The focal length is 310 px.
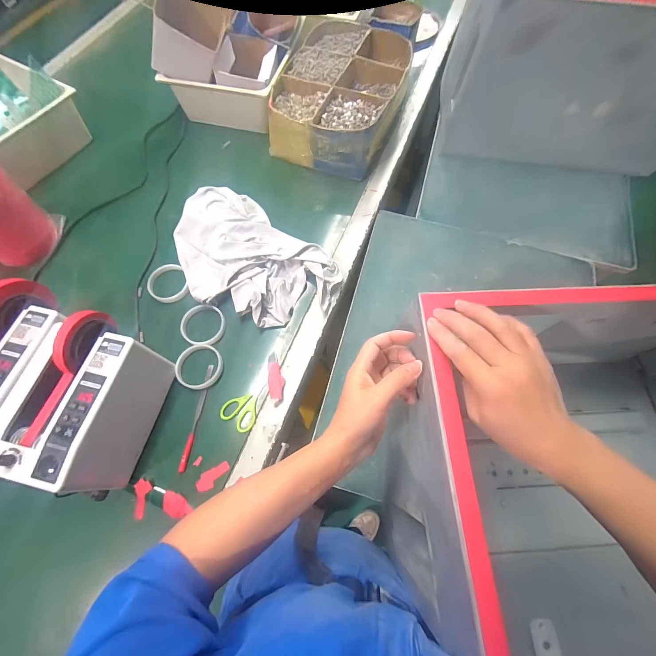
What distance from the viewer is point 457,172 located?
0.76 m

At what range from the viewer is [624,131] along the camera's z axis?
69.7cm

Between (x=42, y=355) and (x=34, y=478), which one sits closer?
(x=34, y=478)

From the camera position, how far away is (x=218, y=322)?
62.7 centimetres

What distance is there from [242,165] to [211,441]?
0.67 m

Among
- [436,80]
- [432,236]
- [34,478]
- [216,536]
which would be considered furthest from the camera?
[436,80]

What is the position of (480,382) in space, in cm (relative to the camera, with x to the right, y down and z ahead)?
(11.7, 4.2, 23.8)

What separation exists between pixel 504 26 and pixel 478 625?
869mm

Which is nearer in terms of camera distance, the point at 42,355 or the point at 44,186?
the point at 42,355

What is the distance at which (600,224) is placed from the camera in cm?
69.7

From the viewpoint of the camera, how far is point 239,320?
614mm

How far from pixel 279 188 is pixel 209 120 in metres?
0.28

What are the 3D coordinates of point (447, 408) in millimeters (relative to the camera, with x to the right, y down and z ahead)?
(101, 67, 259)

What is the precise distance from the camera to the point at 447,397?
26.2cm

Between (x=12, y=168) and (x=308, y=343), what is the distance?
0.73m

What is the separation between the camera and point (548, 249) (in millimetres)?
704

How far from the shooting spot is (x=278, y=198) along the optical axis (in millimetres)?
787

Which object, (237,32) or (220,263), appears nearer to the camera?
(220,263)

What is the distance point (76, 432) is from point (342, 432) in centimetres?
36.7

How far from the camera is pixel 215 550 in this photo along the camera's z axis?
0.26 meters

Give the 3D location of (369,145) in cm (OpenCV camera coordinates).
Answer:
(9.5, -41.6, 70.3)

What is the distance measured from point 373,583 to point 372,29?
116.5 cm

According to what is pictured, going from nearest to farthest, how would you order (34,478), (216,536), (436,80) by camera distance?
1. (216,536)
2. (34,478)
3. (436,80)
